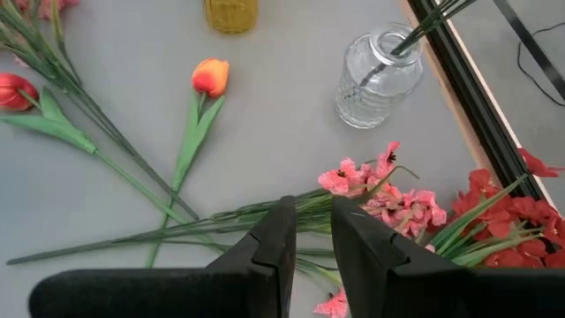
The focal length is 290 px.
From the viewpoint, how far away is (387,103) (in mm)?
271

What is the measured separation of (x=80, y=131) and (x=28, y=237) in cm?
11.0

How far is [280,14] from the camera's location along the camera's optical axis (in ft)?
1.222

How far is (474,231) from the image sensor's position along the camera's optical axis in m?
0.255

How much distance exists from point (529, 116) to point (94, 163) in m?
1.850

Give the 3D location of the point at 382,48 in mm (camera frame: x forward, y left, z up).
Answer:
(245, -83, 96)

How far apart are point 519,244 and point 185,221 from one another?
1.003 ft

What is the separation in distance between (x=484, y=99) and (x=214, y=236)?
0.340m

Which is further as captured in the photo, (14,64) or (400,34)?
(14,64)

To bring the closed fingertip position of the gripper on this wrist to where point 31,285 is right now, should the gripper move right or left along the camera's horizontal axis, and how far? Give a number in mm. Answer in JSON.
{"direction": "left", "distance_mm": 41}

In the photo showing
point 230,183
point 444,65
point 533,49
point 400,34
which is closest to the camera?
point 400,34

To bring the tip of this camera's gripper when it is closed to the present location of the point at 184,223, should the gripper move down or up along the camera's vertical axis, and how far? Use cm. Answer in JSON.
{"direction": "down", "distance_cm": 4.3}

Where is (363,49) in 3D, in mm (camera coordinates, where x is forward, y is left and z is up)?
(257, -70, 100)

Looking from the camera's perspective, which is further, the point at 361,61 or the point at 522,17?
the point at 522,17

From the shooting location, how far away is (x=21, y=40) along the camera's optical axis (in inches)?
12.09

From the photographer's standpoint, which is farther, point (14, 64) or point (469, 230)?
point (14, 64)

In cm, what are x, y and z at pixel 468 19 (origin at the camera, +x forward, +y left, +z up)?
(166.7, -107.6, 82.7)

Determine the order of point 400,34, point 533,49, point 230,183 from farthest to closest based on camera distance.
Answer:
point 533,49 → point 230,183 → point 400,34

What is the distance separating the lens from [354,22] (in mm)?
374

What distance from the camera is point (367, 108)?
0.931 feet

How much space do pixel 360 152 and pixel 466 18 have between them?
1877 mm

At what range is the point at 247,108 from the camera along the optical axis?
1.059 feet

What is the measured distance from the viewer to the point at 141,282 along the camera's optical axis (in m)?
0.034

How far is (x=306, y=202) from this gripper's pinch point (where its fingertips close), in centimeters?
17.3

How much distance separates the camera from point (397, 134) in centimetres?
32.1

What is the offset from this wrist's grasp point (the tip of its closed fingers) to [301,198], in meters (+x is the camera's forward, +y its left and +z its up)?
(0.179, -0.005, -0.020)

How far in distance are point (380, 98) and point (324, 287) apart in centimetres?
18.2
